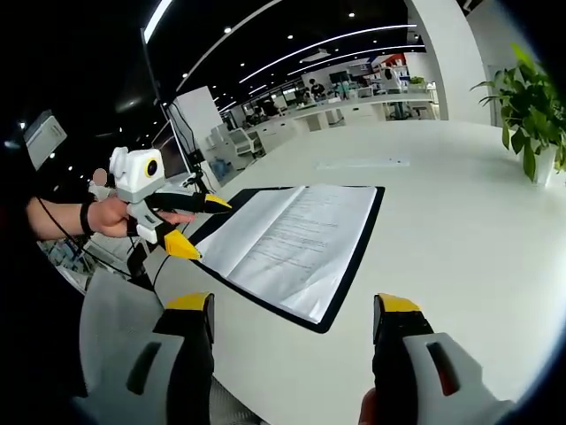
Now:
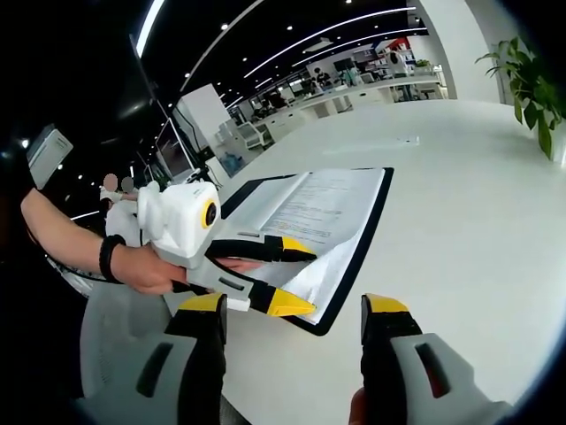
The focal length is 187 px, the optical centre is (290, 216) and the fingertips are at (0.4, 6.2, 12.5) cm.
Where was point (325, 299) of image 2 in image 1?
[325, 301]
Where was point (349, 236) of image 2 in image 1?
[345, 248]
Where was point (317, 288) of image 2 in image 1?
[316, 292]
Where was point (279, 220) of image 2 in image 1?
[279, 230]
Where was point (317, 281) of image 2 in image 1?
[315, 286]
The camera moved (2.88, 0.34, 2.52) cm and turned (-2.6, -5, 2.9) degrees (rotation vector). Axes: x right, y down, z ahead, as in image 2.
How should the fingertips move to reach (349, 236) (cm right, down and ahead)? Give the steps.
Match in image 1: (345, 248)
Lens distortion: small
With the camera's turn undone = (345, 248) rotated by (2.6, 5, -2.9) degrees = (364, 237)
Disparity in x = 364 − 349 = 15 px
Pixels from centre = 364 − 290 = 74 px
Depth = (focal length × move right − pixels from centre × move ahead) / disparity = (187 × 2.88 − 74 × 2.52) / 15 = (538.56 − 186.48) / 15 = 352.08 / 15 = 23.5 cm
Right of the camera ≈ 7.8 cm
Down from the camera ≈ 2.6 cm
Offset = (right, down, depth) − fingertips = (7.8, 2.6, 23.5) − (0.4, 6.2, 12.5) = (7.4, -3.6, 11.0) cm
Would closing now pinch that exact spot? no
